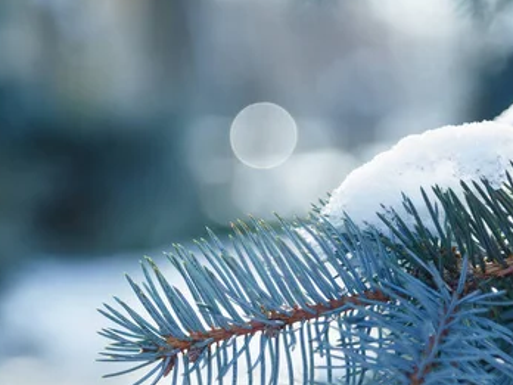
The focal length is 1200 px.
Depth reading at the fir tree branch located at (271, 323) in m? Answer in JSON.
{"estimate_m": 0.346}
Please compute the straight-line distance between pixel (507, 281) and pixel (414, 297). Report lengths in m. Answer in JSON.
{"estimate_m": 0.040}
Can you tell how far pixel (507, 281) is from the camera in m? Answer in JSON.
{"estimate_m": 0.366}
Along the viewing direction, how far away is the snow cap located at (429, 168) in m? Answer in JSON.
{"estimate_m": 0.377}
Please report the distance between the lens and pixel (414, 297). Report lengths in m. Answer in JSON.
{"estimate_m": 0.340}
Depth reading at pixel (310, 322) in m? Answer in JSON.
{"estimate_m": 0.351}
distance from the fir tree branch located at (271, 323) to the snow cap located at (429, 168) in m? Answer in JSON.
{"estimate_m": 0.074}
